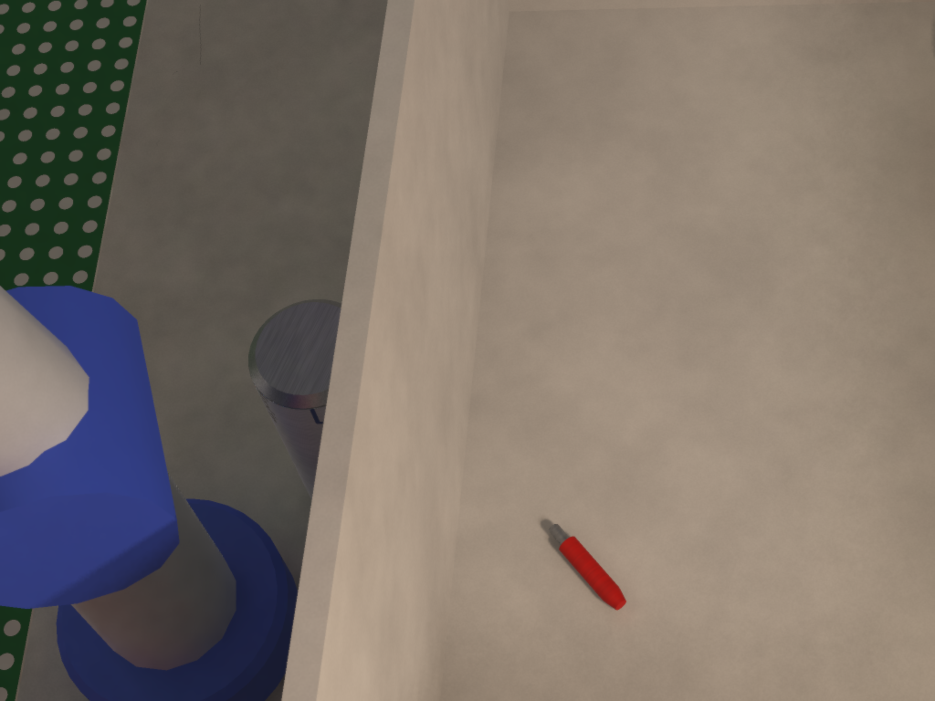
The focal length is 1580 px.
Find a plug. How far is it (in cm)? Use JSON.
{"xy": [588, 568], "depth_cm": 72.2}
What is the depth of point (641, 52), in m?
0.886
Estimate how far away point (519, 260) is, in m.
0.825
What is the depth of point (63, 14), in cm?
228.3
